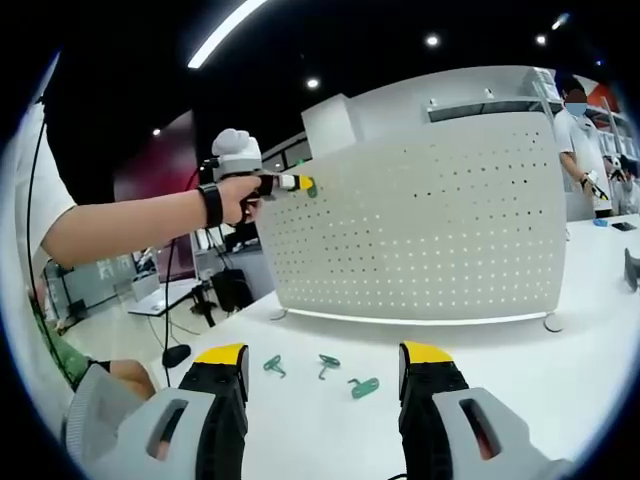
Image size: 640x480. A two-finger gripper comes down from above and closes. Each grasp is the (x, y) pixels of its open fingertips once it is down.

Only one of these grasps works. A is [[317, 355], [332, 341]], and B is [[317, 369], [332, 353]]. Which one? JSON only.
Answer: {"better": "B", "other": "misses"}

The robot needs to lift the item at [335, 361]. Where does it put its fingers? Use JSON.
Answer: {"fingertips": [[318, 359], [342, 366]]}

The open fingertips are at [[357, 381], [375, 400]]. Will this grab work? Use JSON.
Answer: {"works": true}

